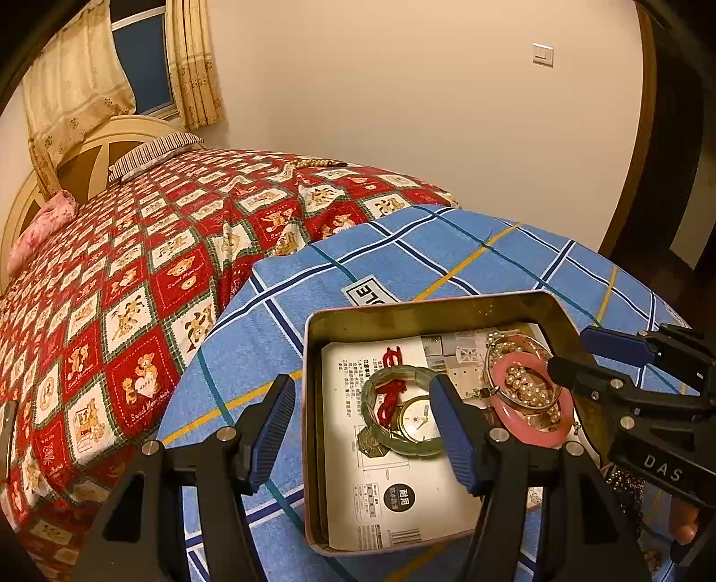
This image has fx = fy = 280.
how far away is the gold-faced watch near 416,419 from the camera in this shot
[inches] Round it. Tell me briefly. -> About 6 inches.
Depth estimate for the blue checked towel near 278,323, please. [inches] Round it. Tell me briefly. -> Roughly 9 inches.
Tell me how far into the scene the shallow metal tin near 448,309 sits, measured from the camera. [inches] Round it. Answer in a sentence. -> The depth is 8 inches.
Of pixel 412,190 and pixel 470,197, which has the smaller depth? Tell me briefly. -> pixel 412,190
